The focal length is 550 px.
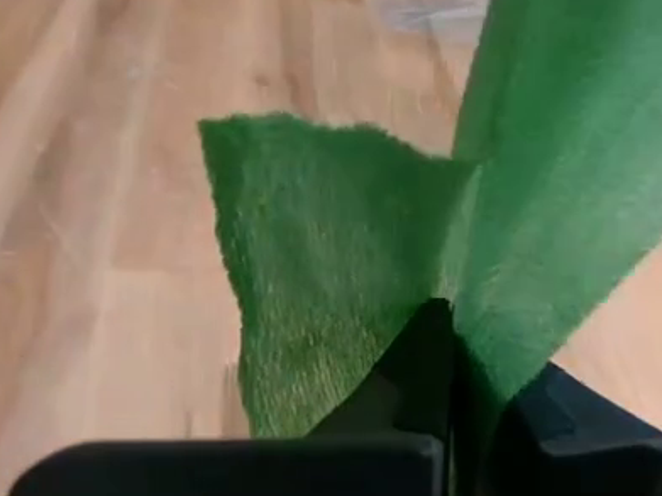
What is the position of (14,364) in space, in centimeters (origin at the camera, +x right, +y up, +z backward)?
(-10.2, -3.8, -19.2)

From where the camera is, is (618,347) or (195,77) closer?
(618,347)

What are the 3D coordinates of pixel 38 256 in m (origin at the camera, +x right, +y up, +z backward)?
(-0.108, -0.003, -0.219)

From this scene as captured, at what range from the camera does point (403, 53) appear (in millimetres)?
349

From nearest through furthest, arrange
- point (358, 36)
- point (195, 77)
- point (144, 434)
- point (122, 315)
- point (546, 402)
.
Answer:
point (546, 402)
point (144, 434)
point (122, 315)
point (195, 77)
point (358, 36)

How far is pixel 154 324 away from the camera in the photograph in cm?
20.6

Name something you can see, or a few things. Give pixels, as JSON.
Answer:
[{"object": "bandage", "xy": [613, 110]}]

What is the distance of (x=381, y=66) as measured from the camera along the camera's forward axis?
0.335m

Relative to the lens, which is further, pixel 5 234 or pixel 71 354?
pixel 5 234

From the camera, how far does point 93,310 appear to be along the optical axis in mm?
207

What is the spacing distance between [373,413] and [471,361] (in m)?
0.025

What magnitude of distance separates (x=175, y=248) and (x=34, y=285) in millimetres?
49

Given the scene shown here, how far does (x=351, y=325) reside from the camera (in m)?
0.128

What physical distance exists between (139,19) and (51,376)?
0.226 m

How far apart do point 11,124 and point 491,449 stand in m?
0.264

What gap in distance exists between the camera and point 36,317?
203 millimetres

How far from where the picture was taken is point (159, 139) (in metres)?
0.268

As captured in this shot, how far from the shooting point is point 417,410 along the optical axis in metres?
0.064
